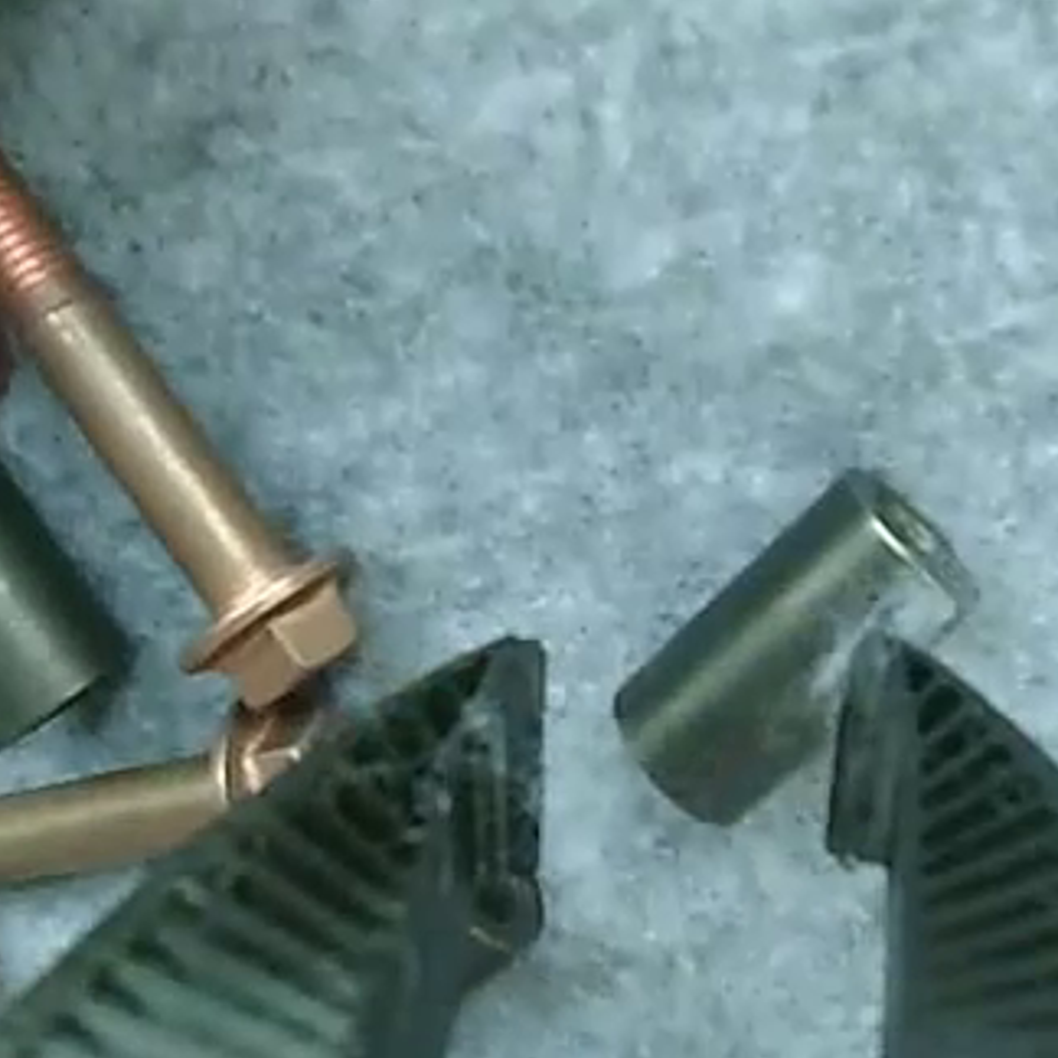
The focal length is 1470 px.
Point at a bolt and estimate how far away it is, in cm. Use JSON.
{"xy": [112, 390], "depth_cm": 15.1}
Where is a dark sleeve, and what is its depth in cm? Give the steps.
Location: (788, 644)
Opposite edges: (655, 782), (928, 520)
Size in the image = sqrt((928 - 655)**2 + (782 - 520)**2) = 378 px
Real size ~ 3.6 cm
Depth = focal length * real size / size in the image = 1470 * 3.6 / 378 = 14.0 cm
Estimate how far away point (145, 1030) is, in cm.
8.2
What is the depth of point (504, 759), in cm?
10.9
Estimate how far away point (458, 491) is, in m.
0.155
